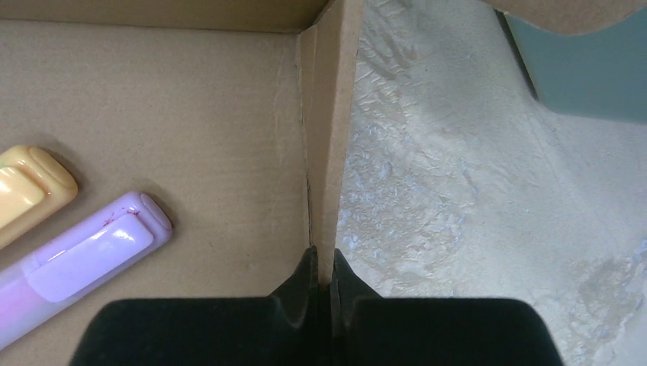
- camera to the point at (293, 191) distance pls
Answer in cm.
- 15.0 cm
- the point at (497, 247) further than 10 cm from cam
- Yes
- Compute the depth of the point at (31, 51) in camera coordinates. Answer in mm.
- 112 mm
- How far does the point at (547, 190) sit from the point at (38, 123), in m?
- 0.257 m
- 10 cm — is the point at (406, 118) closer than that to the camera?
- No
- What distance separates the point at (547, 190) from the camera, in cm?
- 20.5 cm
